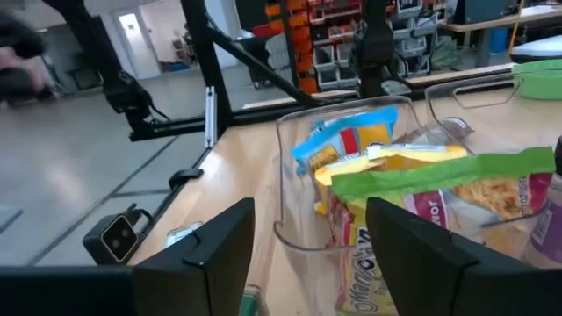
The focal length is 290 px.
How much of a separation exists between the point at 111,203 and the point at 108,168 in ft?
2.594

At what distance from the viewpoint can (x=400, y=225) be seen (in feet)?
0.262

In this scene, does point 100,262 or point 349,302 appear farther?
point 100,262

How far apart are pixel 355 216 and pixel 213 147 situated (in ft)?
1.635

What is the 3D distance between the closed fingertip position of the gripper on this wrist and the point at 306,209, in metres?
0.270

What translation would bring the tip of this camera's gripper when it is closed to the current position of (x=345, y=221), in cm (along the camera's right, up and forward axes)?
(2.7, -1.9, 5.9)

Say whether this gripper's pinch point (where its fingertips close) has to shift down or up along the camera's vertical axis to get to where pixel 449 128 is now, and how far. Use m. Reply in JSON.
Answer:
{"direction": "up", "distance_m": 0.065}

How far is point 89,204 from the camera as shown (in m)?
2.205

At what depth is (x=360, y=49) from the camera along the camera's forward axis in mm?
599

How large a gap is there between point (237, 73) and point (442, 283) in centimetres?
485.1

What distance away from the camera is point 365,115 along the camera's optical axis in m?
0.289

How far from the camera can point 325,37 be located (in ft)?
7.613

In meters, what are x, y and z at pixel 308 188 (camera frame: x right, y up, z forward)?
(0.038, -0.043, 0.416)

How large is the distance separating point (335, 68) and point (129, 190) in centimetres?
194.9

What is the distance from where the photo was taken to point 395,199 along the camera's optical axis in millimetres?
153

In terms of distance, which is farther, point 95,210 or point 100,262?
point 95,210

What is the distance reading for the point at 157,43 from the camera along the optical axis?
484.0 centimetres

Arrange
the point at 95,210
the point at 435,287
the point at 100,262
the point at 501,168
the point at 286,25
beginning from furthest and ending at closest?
the point at 286,25, the point at 95,210, the point at 100,262, the point at 501,168, the point at 435,287

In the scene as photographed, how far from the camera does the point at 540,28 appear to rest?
2485 millimetres

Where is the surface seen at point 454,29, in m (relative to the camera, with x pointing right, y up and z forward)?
(1.176, 0.887, 1.917)

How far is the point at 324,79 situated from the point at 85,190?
2275 millimetres

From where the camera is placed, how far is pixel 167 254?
2.44 inches

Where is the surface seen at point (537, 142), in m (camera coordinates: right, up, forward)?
(0.365, 0.023, 0.400)

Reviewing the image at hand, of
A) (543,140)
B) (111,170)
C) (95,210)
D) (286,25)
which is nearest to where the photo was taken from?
(543,140)

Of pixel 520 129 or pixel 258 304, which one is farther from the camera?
pixel 520 129

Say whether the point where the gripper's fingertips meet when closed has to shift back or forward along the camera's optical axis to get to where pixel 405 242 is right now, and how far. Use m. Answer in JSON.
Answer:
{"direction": "back", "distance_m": 0.032}

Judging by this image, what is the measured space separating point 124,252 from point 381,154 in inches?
12.15
